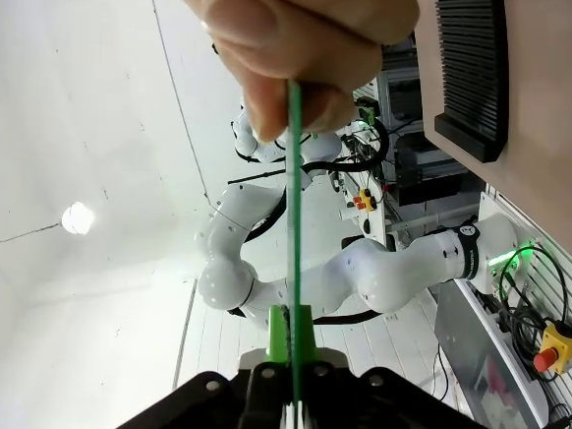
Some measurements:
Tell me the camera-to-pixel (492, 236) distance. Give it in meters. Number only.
0.70

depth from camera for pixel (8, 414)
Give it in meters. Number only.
2.46

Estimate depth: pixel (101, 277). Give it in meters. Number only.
4.43

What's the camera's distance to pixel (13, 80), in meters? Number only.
3.77

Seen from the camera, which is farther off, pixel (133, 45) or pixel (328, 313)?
pixel (133, 45)

